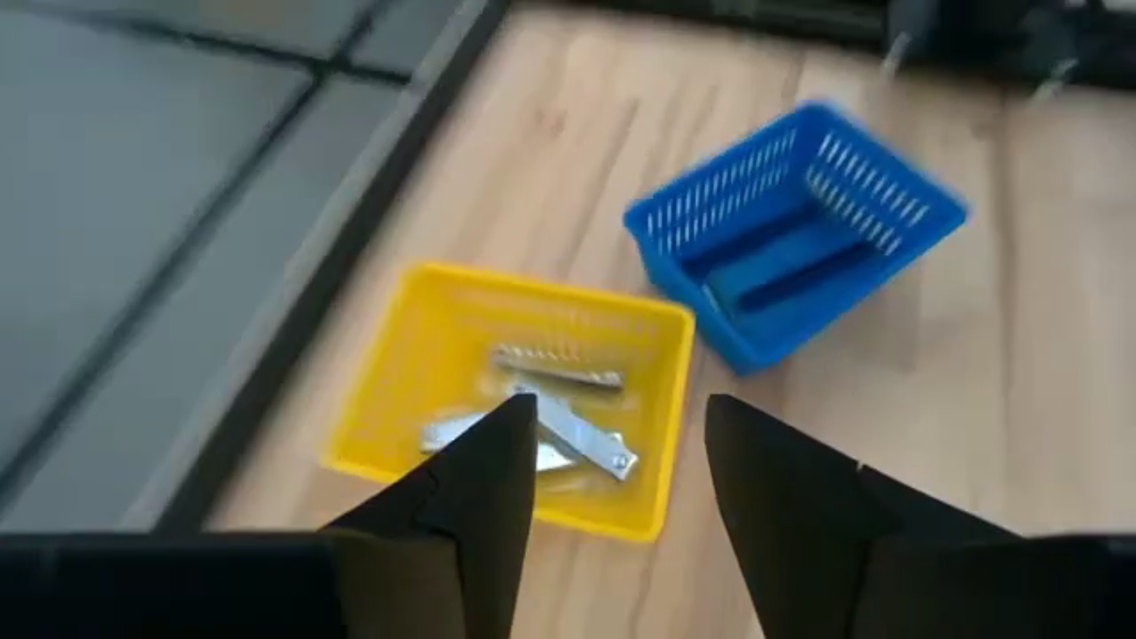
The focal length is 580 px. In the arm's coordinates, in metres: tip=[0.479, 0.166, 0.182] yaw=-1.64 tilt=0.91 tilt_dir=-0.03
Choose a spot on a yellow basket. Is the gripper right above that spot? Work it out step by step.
Yellow basket: at (387, 409)
Where the gripper would land: (616, 577)
Error right in the image: about -0.108 m
Error up in the image: about 0.071 m
Image right, in the arm's axes = (cos(yaw), sin(yaw)) = (cos(-1.64), sin(-1.64)) = (-0.069, -0.998)
Image up, in the arm's axes = (-sin(yaw), cos(yaw)) = (0.998, -0.069)
Move = error right * image right + error up * image up = -0.108 * (-0.069, -0.998) + 0.071 * (0.998, -0.069) = (0.078, 0.103) m
Goal = tip + move = (0.479, 0.166) + (0.078, 0.103) = (0.557, 0.269) m
Length of the move = sqrt(0.078^2 + 0.103^2) = 0.129 m
Lined up (within 0.02 m)? 0.129 >= 0.02, so no
